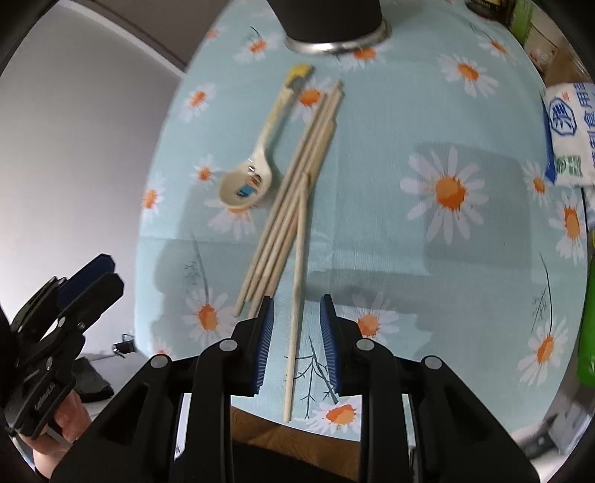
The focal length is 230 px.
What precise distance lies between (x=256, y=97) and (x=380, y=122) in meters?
0.121

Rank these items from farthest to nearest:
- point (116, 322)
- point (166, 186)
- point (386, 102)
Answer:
1. point (116, 322)
2. point (166, 186)
3. point (386, 102)

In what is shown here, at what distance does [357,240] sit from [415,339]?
0.077 m

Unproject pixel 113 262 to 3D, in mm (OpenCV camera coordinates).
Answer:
(-134, 12, 130)

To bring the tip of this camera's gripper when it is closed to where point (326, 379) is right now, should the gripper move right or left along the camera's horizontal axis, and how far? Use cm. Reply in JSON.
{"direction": "right", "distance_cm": 2.1}

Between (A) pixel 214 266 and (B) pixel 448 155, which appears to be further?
(A) pixel 214 266

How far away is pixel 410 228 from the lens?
13.2cm

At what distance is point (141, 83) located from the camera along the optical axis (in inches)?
36.42

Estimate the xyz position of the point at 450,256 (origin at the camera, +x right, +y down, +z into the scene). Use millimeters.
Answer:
(99, 7, 121)

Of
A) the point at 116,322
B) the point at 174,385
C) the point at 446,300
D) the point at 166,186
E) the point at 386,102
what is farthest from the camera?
the point at 116,322

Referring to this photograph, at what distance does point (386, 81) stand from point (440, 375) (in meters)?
0.201

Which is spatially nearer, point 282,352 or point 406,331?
point 406,331

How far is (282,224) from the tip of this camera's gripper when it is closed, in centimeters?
6.1

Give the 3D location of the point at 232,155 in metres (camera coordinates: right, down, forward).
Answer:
(-0.055, -0.080, 0.186)

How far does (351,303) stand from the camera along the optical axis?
0.464 ft

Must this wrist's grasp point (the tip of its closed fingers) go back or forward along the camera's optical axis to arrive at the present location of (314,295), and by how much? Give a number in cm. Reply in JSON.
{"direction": "forward", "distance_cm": 2.1}

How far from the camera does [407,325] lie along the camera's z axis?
127mm

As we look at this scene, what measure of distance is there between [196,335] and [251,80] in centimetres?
26.0

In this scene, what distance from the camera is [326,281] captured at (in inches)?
5.85

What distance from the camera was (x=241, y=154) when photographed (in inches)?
7.18

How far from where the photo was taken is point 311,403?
14.3 centimetres

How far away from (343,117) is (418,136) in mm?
58

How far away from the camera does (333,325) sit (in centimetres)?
9.4

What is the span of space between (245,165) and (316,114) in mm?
71

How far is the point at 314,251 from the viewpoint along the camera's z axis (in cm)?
15.3

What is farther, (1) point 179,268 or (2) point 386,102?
(1) point 179,268

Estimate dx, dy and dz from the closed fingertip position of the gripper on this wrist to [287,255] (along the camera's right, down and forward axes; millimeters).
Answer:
(-6, -30, 30)
